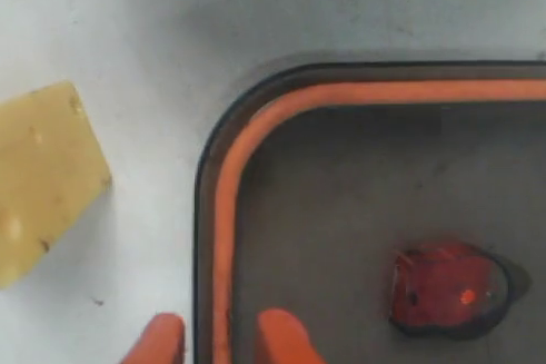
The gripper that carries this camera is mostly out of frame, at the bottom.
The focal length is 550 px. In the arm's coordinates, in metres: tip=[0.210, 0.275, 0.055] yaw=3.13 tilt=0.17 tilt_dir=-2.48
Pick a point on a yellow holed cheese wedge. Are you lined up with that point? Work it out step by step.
Yellow holed cheese wedge: at (19, 169)
Spot straight below the gripper: (199, 265)
Gap right in the image ≈ -0.045 m
Gap up in the image ≈ 0.036 m
Image right, in the arm's axes = (cos(yaw), sin(yaw)) = (cos(3.13), sin(3.13)) = (-1.000, 0.012)
Image up, in the arm's axes = (-sin(yaw), cos(yaw)) = (-0.012, -1.000)
Move = gap right * image right + gap up * image up = -0.045 * (-1.000, 0.012) + 0.036 * (-0.012, -1.000) = (0.045, -0.037) m
Goal = tip + move = (0.210, 0.275) + (0.045, -0.037) = (0.255, 0.238) m
Distance to move = sqrt(0.045^2 + (-0.037)^2) = 0.058 m
Lined up (within 0.02 m)? 0.058 >= 0.02, so no
